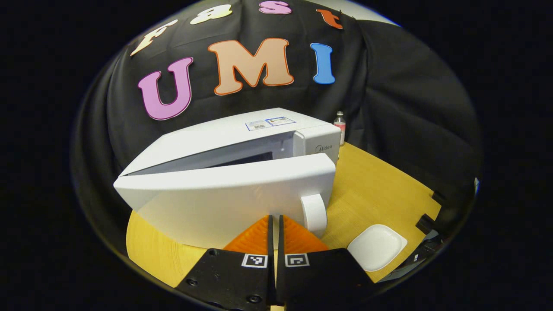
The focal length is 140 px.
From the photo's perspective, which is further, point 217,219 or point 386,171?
point 386,171

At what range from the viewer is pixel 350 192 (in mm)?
359

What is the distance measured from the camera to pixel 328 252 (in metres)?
0.064

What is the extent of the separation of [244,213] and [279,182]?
57 mm

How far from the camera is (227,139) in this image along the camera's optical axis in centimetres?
18.8

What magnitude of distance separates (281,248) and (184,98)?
2.062ft

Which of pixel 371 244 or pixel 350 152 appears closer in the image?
pixel 371 244

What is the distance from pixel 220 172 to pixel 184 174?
0.140 feet

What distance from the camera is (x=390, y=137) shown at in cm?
70.3

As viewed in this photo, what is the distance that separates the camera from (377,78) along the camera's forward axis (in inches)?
21.90

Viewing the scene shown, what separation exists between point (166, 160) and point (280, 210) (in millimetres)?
173

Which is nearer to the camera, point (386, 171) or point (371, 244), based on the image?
point (371, 244)

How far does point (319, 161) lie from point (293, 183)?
0.120 ft

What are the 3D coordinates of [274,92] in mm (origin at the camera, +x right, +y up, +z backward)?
(-8, 317, -533)

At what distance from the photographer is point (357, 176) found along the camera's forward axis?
0.419 m

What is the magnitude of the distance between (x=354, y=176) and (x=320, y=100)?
1.501 feet

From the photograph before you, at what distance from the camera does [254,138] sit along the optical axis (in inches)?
7.12

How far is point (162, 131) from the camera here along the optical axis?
1.491 ft

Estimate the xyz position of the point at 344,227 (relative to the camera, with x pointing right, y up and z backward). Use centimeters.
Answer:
(16.1, -18.7, -25.9)

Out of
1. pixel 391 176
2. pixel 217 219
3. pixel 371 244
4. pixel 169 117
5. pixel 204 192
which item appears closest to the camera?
pixel 204 192

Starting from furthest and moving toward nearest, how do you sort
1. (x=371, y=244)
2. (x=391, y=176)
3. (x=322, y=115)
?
(x=322, y=115)
(x=391, y=176)
(x=371, y=244)

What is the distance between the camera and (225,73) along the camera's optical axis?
0.429 meters

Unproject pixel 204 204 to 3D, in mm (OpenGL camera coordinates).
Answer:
(-73, -53, -120)
